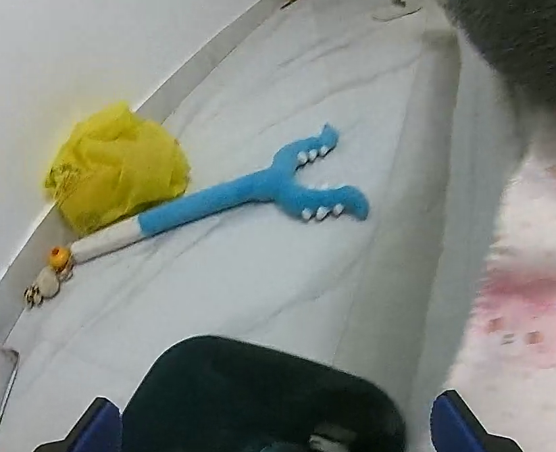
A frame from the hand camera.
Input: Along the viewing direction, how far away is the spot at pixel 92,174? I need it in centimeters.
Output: I'd say 80.7 cm.
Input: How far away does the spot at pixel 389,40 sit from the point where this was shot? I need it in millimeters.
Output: Roughly 1256 mm from the viewpoint.
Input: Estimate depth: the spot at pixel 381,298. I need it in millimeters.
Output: 632 mm or so.
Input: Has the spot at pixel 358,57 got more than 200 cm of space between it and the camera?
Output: Nope
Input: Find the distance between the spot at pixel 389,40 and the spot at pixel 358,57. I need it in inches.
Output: ~6.2 in
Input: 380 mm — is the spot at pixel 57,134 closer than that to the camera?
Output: Nope
